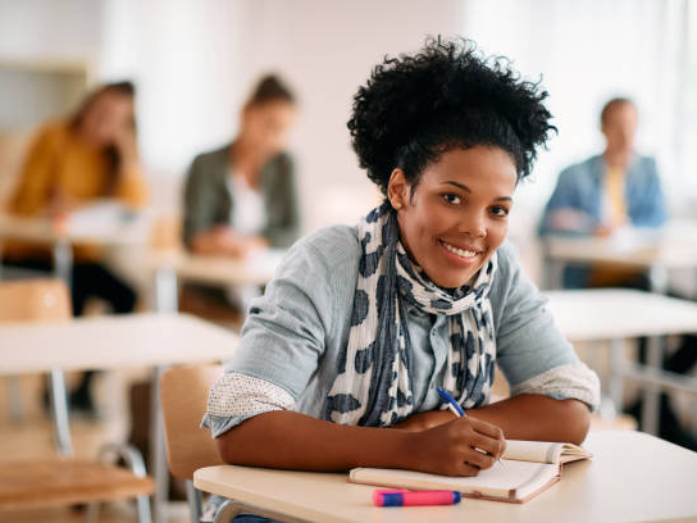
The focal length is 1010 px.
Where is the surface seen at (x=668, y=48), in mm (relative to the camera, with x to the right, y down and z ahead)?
(1574, -1050, 4969)

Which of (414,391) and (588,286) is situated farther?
(588,286)

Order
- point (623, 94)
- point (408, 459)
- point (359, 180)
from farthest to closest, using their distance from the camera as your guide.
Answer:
point (359, 180) > point (623, 94) > point (408, 459)

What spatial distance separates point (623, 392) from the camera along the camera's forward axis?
453 centimetres

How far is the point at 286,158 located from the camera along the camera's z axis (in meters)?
4.16

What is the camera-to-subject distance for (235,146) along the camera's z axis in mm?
4054

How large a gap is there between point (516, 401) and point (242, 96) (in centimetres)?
600

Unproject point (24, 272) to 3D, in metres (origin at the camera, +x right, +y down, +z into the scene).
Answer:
(-1.47, 0.05, 4.55)

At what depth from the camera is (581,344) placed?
534 centimetres

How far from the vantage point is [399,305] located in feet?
4.70

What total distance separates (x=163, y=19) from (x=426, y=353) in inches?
263

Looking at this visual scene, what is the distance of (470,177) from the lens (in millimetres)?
1365

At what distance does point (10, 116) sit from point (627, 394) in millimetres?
5147

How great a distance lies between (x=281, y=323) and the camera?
134cm

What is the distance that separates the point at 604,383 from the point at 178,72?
429 centimetres

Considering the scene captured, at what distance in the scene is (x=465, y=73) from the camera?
1411 millimetres

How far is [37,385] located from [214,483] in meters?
3.97

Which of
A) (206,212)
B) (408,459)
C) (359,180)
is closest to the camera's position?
(408,459)

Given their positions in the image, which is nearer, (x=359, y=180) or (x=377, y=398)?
(x=377, y=398)

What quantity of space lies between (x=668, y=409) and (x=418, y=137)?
276cm

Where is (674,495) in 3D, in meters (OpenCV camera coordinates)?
(0.39, 0.28, 1.21)

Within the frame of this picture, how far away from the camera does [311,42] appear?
672cm

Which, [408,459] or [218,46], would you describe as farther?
[218,46]
